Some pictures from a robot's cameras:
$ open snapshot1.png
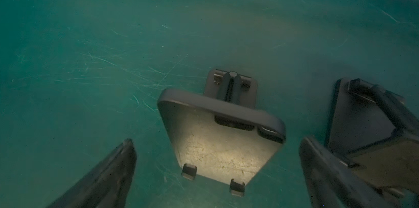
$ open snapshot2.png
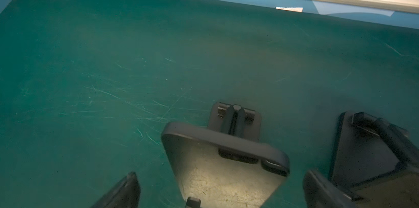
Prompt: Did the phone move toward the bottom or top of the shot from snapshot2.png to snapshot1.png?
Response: top

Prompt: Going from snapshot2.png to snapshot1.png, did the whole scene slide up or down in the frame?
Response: up

